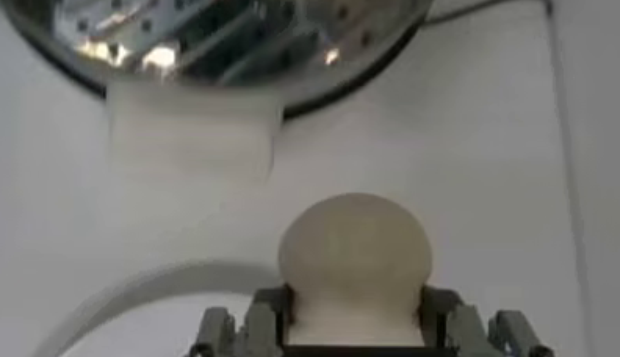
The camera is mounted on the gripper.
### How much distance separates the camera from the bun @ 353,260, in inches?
8.5 in

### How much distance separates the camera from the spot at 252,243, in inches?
18.4 in

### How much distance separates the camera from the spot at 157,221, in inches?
18.1 in

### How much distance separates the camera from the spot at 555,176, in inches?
20.0 in

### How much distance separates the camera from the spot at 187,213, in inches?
18.3 in

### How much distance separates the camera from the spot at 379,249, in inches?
8.6 in

